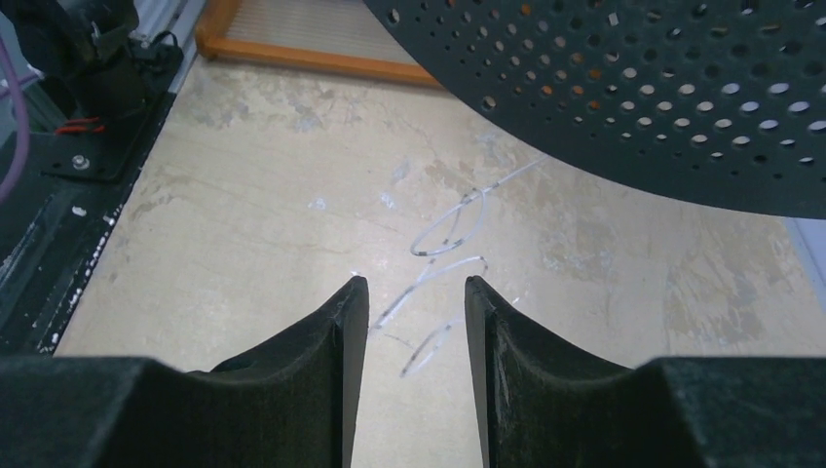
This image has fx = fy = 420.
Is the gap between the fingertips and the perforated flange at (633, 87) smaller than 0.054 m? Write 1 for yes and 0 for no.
0
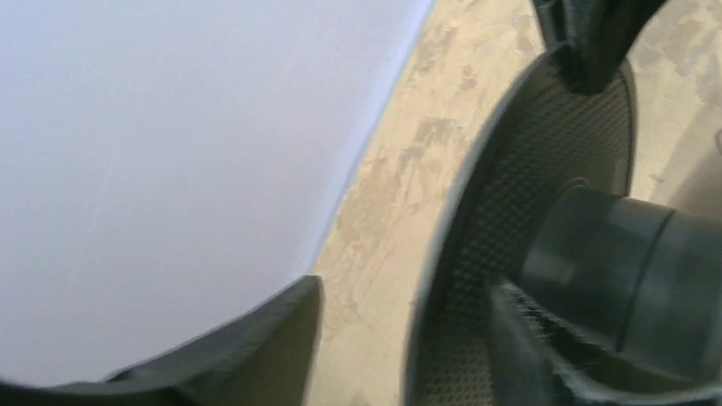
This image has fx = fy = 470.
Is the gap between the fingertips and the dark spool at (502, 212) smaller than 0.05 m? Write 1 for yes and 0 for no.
1
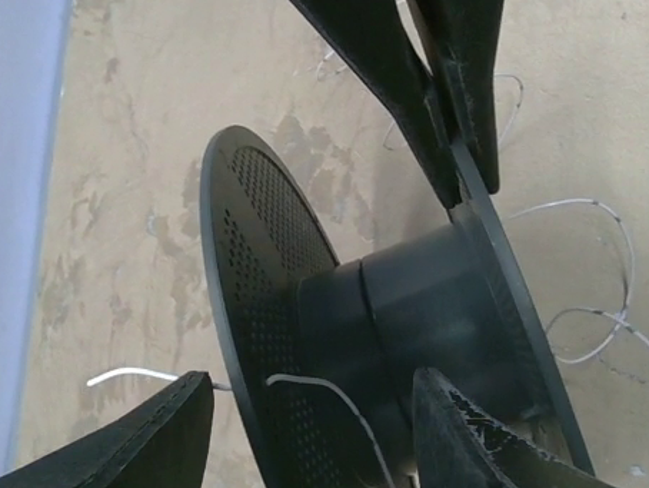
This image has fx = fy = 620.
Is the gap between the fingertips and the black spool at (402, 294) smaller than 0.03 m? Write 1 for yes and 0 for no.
0
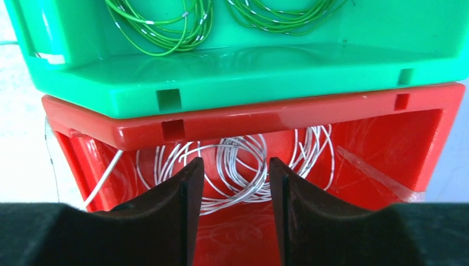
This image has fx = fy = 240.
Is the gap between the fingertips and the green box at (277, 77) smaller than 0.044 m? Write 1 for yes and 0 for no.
0
